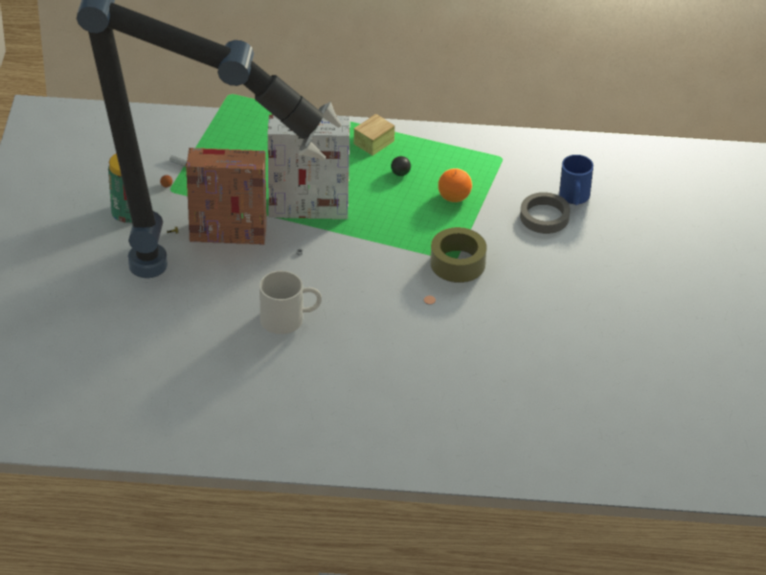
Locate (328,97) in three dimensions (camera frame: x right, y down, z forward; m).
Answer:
(-0.124, -0.437, 5.347)

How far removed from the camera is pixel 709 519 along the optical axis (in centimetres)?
418.3

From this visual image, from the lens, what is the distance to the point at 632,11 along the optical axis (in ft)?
16.790

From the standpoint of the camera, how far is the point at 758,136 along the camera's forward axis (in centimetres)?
533.4

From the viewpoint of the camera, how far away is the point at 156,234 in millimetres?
4512

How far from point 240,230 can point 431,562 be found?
0.835m

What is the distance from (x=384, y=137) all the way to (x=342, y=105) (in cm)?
51.9

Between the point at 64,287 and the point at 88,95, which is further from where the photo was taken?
the point at 88,95

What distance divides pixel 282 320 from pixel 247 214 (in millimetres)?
269

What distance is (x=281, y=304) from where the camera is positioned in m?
4.419

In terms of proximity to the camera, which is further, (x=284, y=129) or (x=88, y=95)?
(x=88, y=95)

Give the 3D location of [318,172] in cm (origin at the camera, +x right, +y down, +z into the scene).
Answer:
(-12.9, -23.0, 463.1)

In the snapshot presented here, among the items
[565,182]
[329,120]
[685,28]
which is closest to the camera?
[329,120]

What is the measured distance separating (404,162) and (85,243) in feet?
2.220

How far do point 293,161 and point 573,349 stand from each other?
67.3 cm

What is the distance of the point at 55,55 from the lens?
5.321 metres

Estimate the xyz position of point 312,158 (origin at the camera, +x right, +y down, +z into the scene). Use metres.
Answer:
(-0.140, -0.255, 4.607)

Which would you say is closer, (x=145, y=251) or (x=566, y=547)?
(x=145, y=251)

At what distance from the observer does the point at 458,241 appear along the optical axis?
15.220ft

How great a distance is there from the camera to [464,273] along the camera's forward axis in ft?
15.008

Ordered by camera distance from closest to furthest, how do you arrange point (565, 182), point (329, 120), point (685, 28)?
point (329, 120) < point (565, 182) < point (685, 28)

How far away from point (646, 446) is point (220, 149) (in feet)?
3.344

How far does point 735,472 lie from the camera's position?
424.1cm
